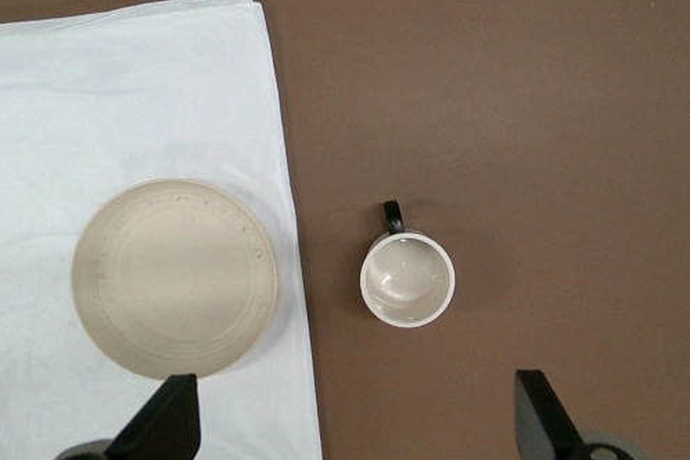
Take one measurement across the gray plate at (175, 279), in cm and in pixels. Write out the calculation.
True size ≈ 22.4 cm
Edges: (70, 282), (277, 275)
Size in the image = √((277 - 70)² + (282 - 275)²) = 207 px
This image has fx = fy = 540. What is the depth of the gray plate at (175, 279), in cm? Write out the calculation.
Depth = focal length · true size / size in the image = 540 · 22.4 / 207 = 58.4 cm
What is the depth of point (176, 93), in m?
0.604
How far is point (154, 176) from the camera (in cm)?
60.6
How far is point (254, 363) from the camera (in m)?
0.613
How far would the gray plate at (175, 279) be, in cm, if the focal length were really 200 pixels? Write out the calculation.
Depth = focal length · true size / size in the image = 200 · 22.4 / 207 = 21.6 cm
